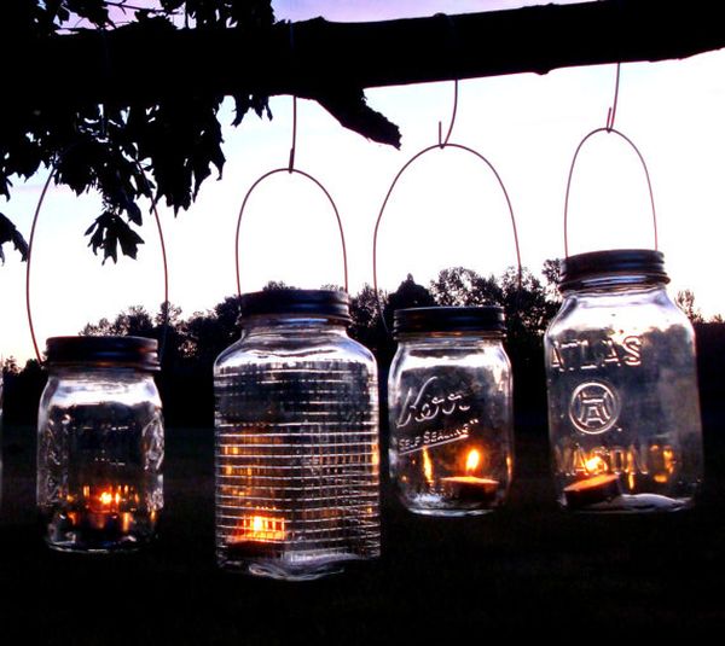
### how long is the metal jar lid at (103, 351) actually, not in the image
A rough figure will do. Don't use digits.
seventy-two millimetres

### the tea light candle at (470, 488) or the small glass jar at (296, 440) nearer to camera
the small glass jar

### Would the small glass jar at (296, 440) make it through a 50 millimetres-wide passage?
no

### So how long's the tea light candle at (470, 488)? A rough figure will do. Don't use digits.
thirty-seven millimetres

